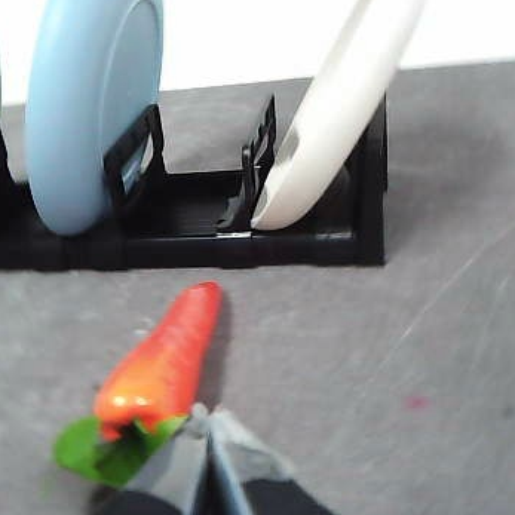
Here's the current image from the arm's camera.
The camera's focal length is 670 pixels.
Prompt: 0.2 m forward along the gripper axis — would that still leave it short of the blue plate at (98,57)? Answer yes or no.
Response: yes

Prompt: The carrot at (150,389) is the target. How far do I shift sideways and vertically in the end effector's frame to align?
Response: It's 0.03 m left and 0.07 m down.

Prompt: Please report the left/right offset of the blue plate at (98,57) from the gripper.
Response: Around 0.06 m left.

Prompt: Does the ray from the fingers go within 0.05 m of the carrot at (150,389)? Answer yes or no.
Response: no

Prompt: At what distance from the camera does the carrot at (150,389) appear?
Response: It's 0.29 m away.

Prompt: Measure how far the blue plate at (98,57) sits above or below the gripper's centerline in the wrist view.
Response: Jog 0.06 m up.

